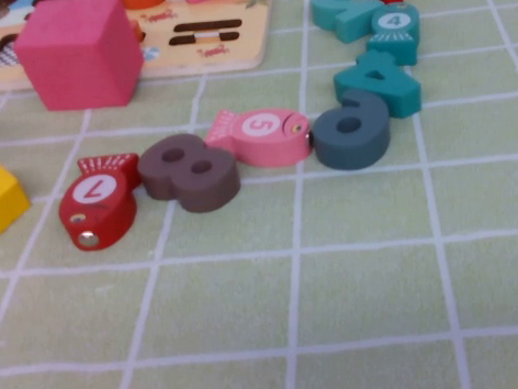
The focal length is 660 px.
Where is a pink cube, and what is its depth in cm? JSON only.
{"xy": [76, 47], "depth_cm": 20.7}
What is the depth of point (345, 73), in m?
0.218
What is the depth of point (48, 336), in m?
0.159
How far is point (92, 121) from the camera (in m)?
0.221
